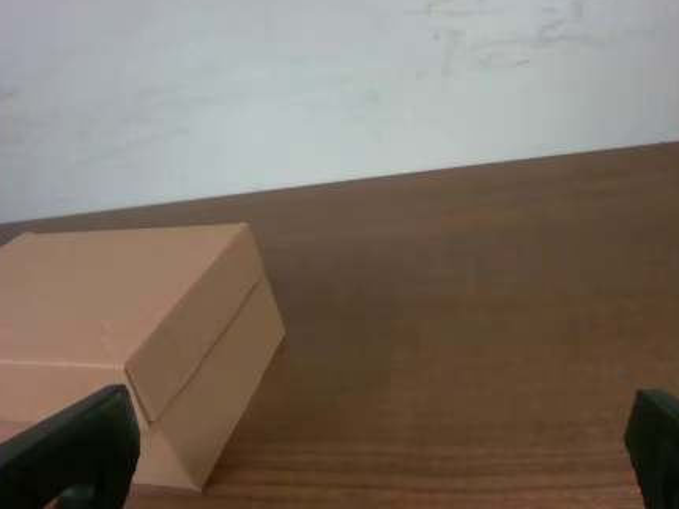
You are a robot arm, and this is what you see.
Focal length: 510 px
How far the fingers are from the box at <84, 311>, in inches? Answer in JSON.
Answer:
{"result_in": 10.0}
